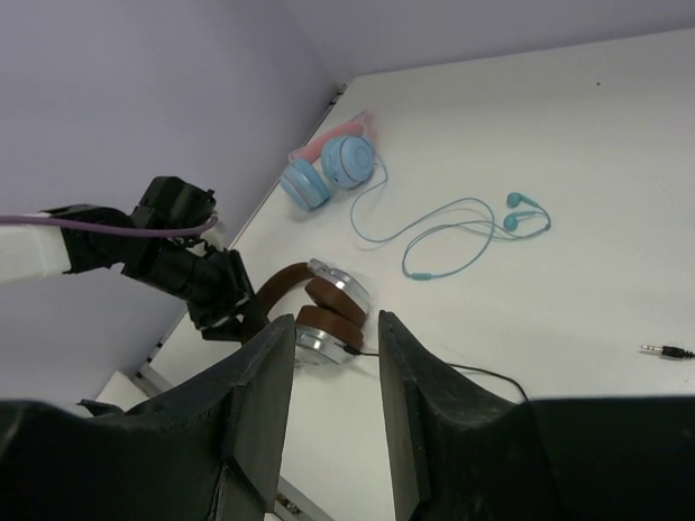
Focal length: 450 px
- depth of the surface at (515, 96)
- Its depth is about 0.641 m.
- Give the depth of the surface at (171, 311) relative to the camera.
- Around 0.809 m.
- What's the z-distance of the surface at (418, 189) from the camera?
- It's roughly 0.633 m from the lens.
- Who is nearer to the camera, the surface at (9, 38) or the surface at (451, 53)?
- Pretty sure it's the surface at (9, 38).
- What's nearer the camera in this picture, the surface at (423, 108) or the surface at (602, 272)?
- The surface at (602, 272) is closest.
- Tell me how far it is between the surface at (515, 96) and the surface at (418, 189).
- Around 0.199 m, point to point.
